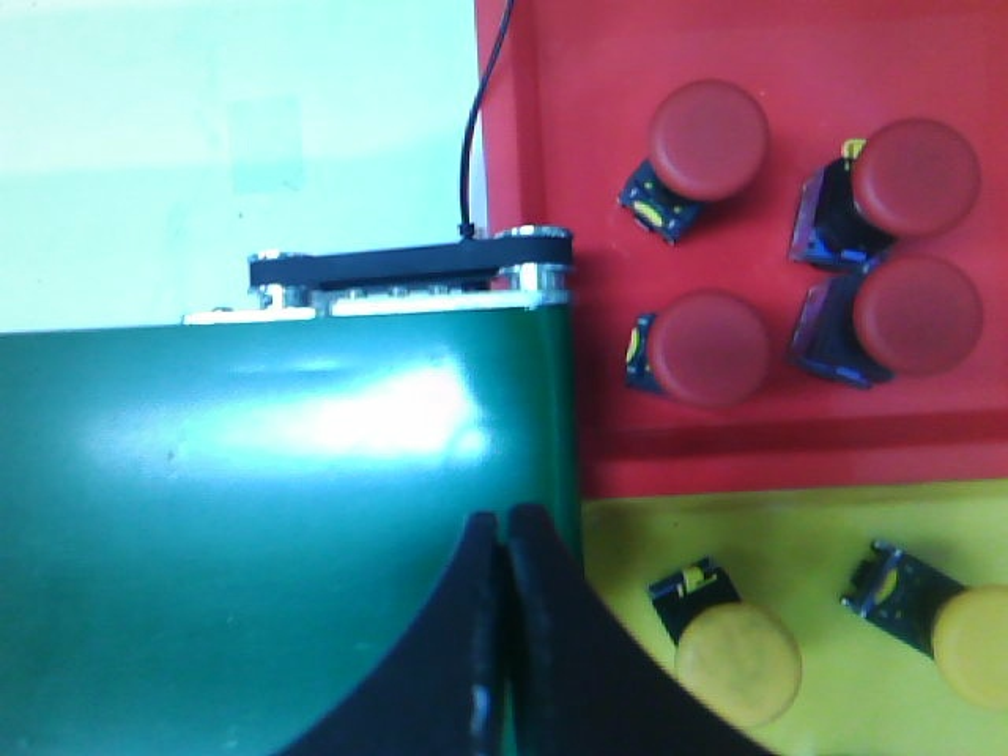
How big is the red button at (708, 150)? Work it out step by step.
Physical span ≈ 3.8 cm
Opposite edges: (708, 81), (708, 200)
Span in pixels = 200 - 81 = 119 px
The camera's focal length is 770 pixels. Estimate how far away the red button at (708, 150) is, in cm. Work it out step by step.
Distance from the camera = focal length * physical span / span in pixels = 770 * 3.8 / 119 = 24.6 cm
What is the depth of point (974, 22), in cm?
32.2
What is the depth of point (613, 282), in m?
0.323
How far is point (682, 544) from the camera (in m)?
0.317
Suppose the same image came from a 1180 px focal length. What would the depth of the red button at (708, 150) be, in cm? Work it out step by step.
Distance from the camera = focal length * physical span / span in pixels = 1180 * 3.8 / 119 = 37.7 cm
